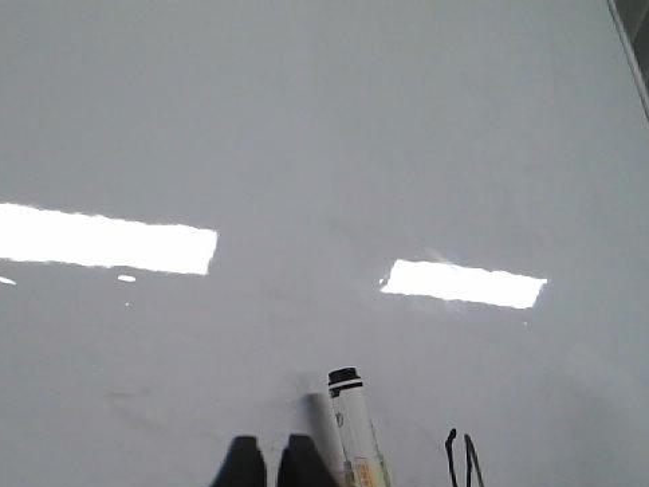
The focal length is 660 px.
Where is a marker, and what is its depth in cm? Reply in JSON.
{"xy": [369, 486], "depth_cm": 30.7}
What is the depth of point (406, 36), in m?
0.47
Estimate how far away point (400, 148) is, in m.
0.43
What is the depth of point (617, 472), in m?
0.45
